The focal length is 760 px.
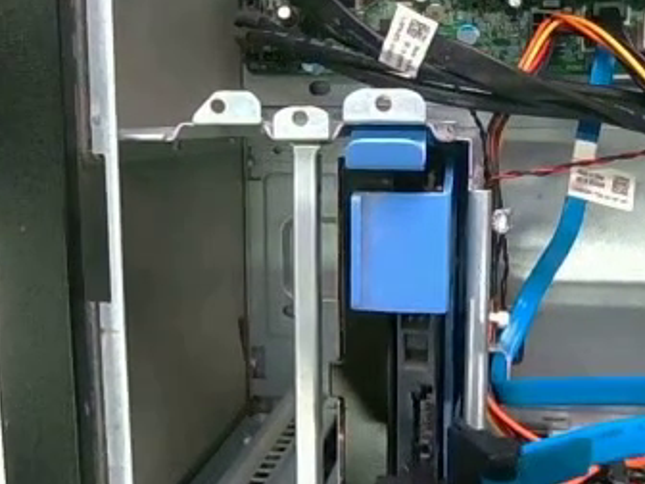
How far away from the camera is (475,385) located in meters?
0.18

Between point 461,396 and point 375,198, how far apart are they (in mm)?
52

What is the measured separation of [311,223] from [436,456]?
6.1 cm

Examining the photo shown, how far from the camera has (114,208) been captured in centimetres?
16.6

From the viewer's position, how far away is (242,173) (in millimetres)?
329

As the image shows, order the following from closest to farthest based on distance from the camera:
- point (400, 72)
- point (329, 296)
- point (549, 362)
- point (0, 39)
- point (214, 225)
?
point (0, 39) < point (329, 296) < point (400, 72) < point (214, 225) < point (549, 362)

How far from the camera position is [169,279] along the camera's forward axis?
0.818 ft

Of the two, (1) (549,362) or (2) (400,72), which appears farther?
(1) (549,362)

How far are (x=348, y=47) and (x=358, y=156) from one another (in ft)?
0.31

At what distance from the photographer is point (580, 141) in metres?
0.25

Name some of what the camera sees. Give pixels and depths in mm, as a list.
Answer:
- metal drive cage (304, 325): 174 mm
- disk (400, 237): 164 mm

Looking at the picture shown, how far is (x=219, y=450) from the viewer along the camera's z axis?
289 millimetres

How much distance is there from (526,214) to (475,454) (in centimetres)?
19.3

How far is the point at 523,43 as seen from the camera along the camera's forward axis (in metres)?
0.28

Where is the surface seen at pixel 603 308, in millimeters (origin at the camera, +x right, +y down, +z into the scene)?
(118, 28, 312)

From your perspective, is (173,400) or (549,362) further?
(549,362)

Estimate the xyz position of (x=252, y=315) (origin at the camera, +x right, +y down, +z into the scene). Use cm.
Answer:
(-3.0, 3.2, 33.7)

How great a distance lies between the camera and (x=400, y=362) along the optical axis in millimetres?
174
